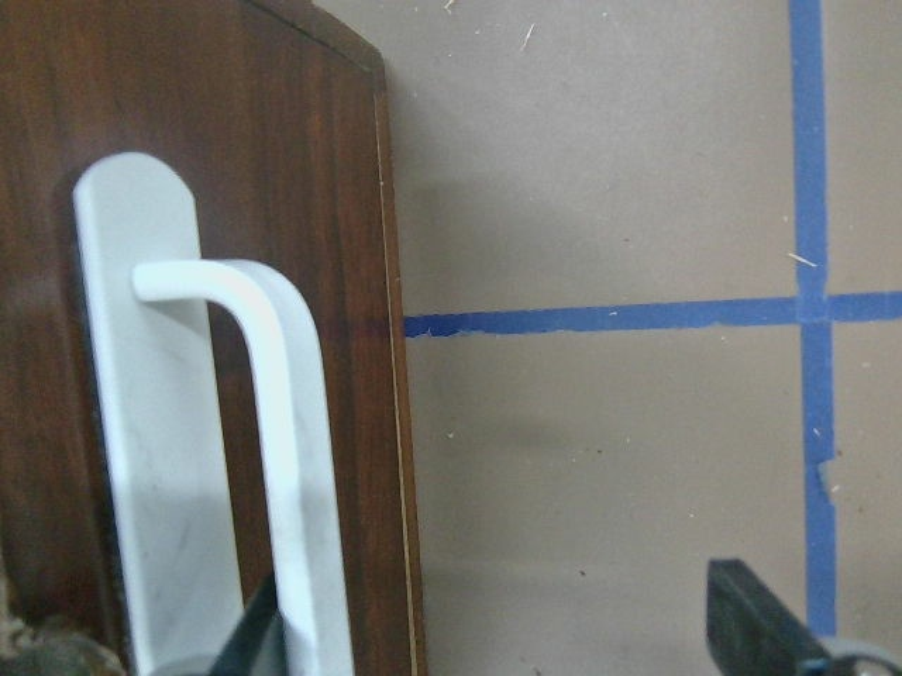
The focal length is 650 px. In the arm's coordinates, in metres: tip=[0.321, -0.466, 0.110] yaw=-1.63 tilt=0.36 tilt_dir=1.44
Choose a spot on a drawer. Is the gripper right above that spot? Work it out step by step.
Drawer: pixel (282, 140)
Spot straight below the gripper: (582, 462)
Offset right in the image ≈ -0.077 m
Offset up in the image ≈ 0.119 m
Image right, in the arm's axes = (cos(yaw), sin(yaw)) = (cos(-1.63), sin(-1.63)) = (-0.059, -0.998)
Image up, in the arm's axes = (-sin(yaw), cos(yaw)) = (0.998, -0.059)
Move = offset right × image right + offset up × image up = -0.077 × (-0.059, -0.998) + 0.119 × (0.998, -0.059) = (0.123, 0.070) m
Target = tip + move = (0.321, -0.466) + (0.123, 0.070) = (0.444, -0.396) m
Length of the move = √(0.123² + 0.070²) = 0.142 m
Lined up (within 0.02 m)? 0.142 ≥ 0.02, so no
